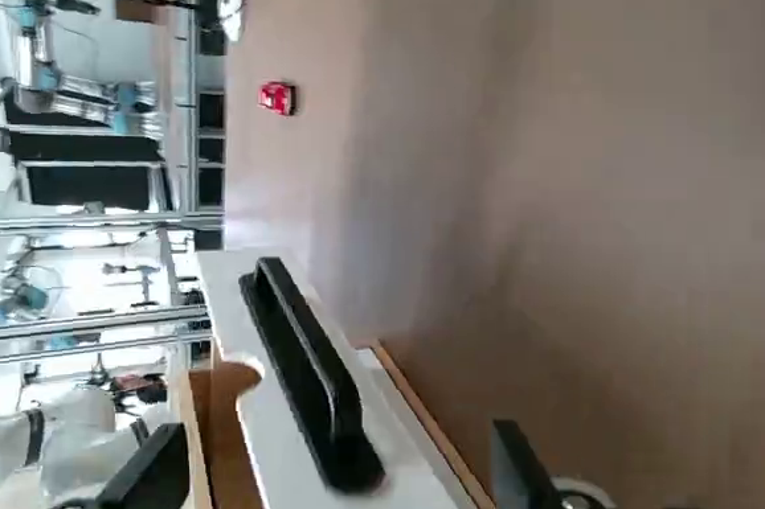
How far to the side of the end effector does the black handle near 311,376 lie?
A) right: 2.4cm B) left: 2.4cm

B

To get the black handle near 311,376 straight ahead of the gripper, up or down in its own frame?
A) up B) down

B

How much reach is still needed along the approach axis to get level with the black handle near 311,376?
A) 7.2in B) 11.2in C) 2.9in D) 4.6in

D

